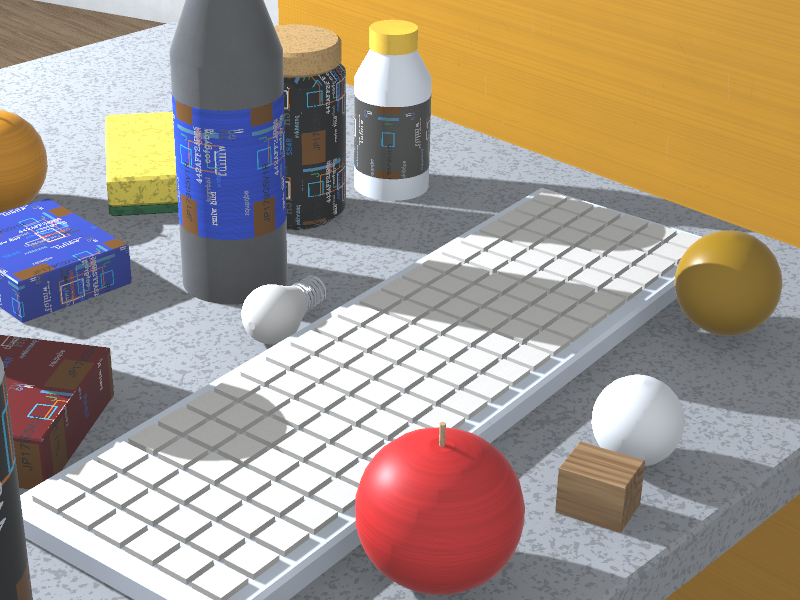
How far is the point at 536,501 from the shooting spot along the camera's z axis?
2.261 feet

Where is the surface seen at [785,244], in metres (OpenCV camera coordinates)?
(0.235, -0.034, 0.928)

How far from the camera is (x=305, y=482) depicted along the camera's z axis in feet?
2.198

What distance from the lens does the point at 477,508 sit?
59.6cm

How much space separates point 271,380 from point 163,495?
0.103 m

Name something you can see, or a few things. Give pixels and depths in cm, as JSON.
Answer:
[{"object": "box", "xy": [55, 260], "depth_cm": 83.7}, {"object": "block", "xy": [599, 486], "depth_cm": 66.4}]

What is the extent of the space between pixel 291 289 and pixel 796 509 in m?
0.529

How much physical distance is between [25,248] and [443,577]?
363 mm

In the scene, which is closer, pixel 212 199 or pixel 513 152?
pixel 212 199

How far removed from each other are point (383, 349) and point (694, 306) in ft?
0.553

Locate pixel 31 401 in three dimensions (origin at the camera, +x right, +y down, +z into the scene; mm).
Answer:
(-170, 47, 703)

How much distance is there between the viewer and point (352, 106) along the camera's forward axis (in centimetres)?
112.0

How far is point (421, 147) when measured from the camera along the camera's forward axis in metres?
0.966

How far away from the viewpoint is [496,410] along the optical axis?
730mm

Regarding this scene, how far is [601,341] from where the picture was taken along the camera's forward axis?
0.795 meters

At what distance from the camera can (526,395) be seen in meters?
0.745

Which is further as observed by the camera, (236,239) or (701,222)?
(701,222)

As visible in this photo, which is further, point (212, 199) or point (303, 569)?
point (212, 199)
